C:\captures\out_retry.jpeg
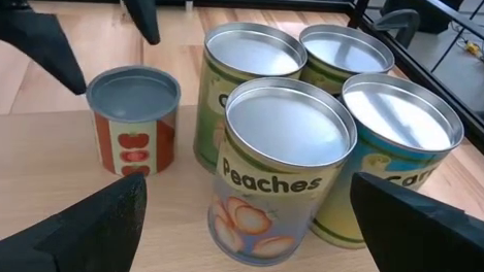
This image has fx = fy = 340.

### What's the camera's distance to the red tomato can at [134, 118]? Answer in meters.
Roughly 0.218 m.

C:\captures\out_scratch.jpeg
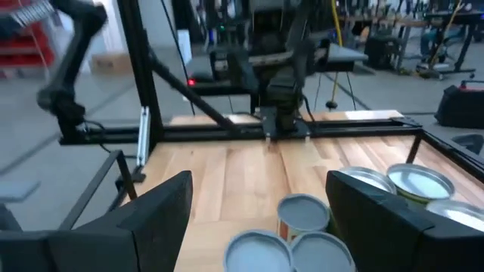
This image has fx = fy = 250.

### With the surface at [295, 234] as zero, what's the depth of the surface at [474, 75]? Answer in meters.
Roughly 3.432 m.

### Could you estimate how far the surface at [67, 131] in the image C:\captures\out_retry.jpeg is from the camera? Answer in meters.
Roughly 0.269 m.

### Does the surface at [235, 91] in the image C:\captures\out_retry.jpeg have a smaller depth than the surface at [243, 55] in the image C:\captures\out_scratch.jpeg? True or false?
True.

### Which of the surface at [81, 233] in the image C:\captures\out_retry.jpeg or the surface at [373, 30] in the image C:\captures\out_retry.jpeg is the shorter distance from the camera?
The surface at [81, 233] in the image C:\captures\out_retry.jpeg.

